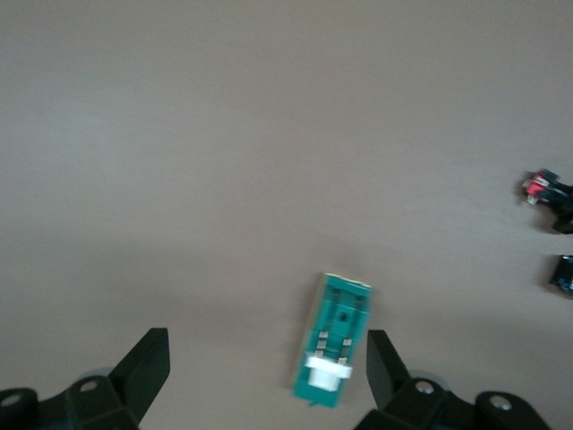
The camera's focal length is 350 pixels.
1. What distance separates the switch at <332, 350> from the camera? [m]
approximately 0.311 metres
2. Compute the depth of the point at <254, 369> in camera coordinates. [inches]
approximately 14.1 inches
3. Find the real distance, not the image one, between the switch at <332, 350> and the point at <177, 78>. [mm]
approximately 316 millimetres
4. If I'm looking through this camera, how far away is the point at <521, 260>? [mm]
approximately 353 millimetres
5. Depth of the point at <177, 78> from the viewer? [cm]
approximately 36.8 centimetres
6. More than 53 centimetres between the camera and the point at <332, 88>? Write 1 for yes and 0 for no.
0
